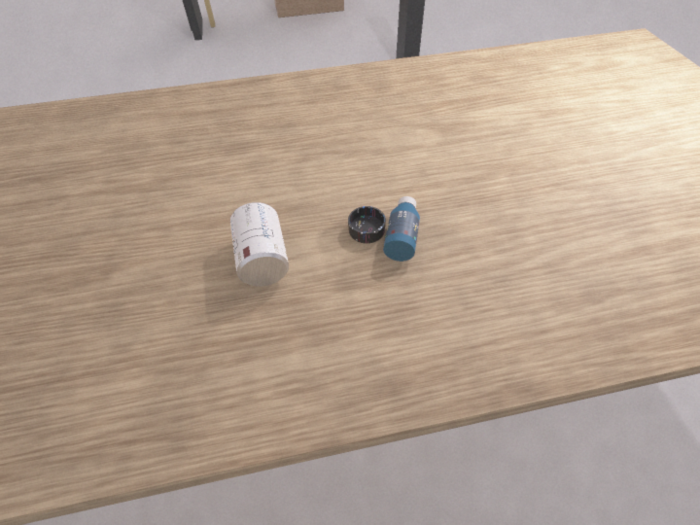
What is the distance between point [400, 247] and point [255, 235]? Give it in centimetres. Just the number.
21
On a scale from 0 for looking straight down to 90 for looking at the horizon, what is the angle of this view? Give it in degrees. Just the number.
38
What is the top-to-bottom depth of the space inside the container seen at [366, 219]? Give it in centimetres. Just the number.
2
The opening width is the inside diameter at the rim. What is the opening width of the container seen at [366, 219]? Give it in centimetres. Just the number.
6
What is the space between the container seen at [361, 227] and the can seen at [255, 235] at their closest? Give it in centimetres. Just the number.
11
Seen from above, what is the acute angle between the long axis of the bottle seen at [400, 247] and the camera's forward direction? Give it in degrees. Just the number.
13
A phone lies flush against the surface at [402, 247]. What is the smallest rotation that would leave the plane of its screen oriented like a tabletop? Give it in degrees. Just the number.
89
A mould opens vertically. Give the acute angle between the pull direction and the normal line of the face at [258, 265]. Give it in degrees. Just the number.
90
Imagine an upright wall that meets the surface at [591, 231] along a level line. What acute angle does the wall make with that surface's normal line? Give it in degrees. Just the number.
0
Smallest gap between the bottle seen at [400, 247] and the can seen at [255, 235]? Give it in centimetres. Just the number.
14
